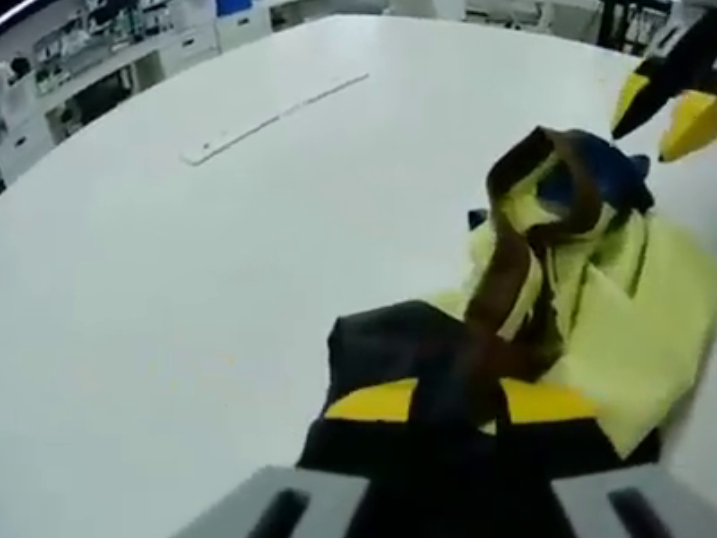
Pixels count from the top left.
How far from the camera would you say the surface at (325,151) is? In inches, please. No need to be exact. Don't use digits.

Fifteen inches.

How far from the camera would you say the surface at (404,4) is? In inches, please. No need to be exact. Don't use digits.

One hundred twenty-six inches.

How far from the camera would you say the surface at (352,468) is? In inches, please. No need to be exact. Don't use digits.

Three inches.

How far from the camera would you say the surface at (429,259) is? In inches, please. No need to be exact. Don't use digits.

Ten inches.

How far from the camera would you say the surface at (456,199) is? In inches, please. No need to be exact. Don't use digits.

Eleven inches.

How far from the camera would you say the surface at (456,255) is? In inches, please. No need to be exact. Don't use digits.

Ten inches.

